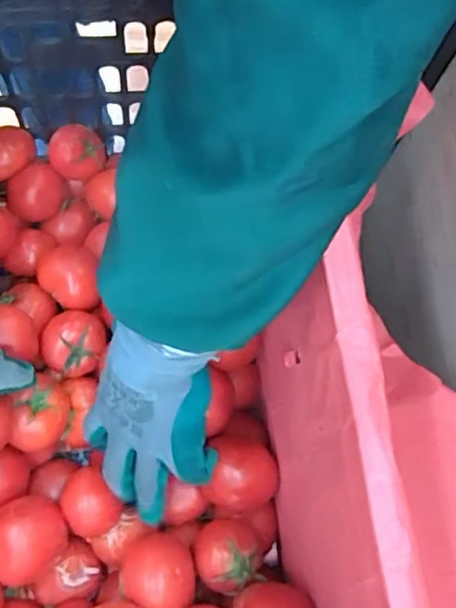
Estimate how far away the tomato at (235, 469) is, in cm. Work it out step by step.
Opposite edges: (202, 486), (278, 486)
Actual size ≈ 5.9 cm
Size in pixels = 278 − 202 = 76 px
Focal length ≈ 600 px
Distance = focal length × actual size ÷ size in pixels = 600 × 5.9 ÷ 76 = 46.6 cm
